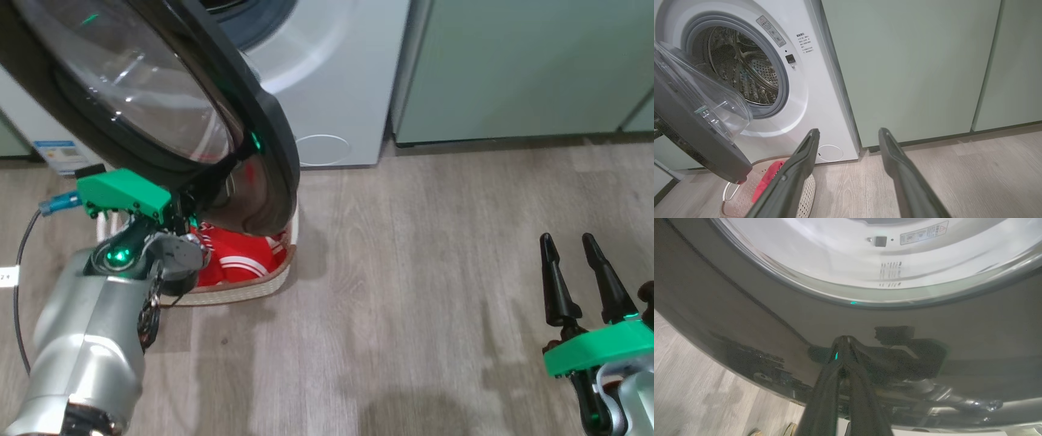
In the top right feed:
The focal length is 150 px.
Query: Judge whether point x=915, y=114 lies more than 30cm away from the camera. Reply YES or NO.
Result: YES.
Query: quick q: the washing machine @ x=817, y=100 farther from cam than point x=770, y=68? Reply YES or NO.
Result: NO.
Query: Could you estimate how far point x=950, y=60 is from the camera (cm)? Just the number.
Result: 40.8
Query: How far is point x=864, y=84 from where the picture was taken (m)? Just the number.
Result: 0.463
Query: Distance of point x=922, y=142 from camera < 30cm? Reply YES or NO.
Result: NO.
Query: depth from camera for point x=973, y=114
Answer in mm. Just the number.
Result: 507
